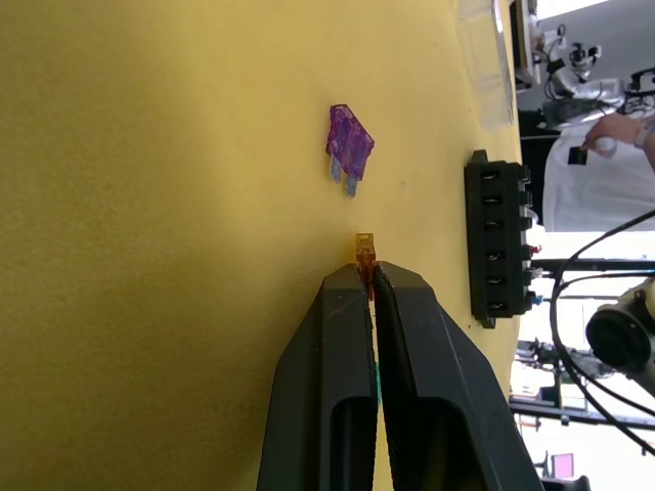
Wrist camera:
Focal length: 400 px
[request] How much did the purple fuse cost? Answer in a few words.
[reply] Can't tell from the photo.
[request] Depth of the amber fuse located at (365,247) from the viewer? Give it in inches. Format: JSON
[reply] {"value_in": 4.1}
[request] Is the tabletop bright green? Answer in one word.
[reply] No
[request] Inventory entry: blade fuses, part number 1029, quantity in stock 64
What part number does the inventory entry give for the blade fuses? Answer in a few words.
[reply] Part number 1029.
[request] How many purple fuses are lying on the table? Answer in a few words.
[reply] One purple fuse.
